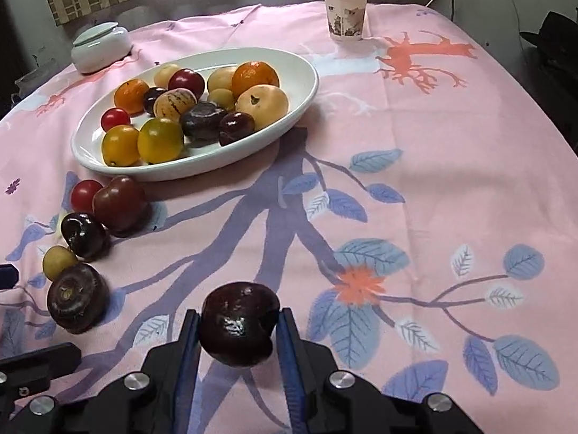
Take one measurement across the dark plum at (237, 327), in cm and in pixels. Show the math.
Real span ~ 3.3 cm
Edge pixels: (231, 366), (245, 281)
Apparent span = sqrt((245 - 231)**2 + (366 - 281)**2) = 86 px
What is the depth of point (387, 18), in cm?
47.4
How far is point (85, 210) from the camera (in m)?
0.242
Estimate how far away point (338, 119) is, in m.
0.271
